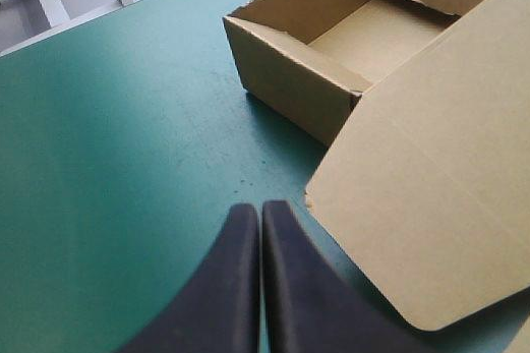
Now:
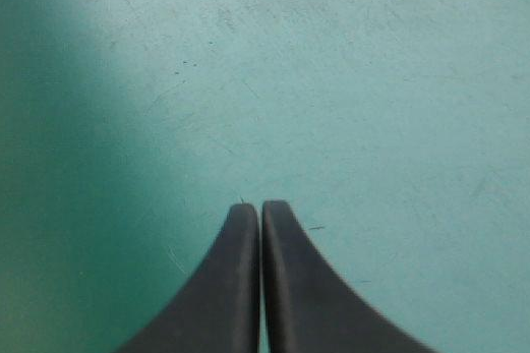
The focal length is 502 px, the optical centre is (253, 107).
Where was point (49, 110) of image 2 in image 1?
[126, 227]
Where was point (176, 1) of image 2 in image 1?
[230, 120]
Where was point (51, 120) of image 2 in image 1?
[129, 237]
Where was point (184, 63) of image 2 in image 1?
[240, 184]
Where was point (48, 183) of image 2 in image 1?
[129, 300]
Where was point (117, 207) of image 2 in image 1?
hidden
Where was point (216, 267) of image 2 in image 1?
on the gripper
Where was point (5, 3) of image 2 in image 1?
[83, 118]
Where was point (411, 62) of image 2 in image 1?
hidden
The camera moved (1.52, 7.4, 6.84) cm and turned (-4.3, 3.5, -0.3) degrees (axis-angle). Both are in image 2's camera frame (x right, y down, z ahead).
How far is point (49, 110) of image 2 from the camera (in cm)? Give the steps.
Match in image 1: (126, 227)
Lens distortion: small
Corrected for the turn = (126, 227) rotated by (4.3, -3.5, 0.3) degrees = (94, 189)
Shift in y = 189 − 110 = 79 px
Pixels from centre = 189 − 107 = 82 px
Depth = (focal length × move down − pixels from centre × move ahead) / shift = (502 × 7.4 − 82 × 6.84) / 79 = (3714.8 − 560.88) / 79 = 3153.92 / 79 = 39.9 cm
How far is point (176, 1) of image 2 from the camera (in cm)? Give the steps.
Match in image 1: (230, 120)
Lens distortion: small
Corrected for the turn = (230, 120) rotated by (4.3, -3.5, 0.3) degrees = (199, 82)
Shift in y = 82 − 1 = 81 px
Pixels from centre = 82 − 107 = -25 px
Depth = (focal length × move down − pixels from centre × move ahead) / shift = (502 × 7.4 − (-25) × 6.84) / 81 = (3714.8 − (-171)) / 81 = 3885.8 / 81 = 48.0 cm
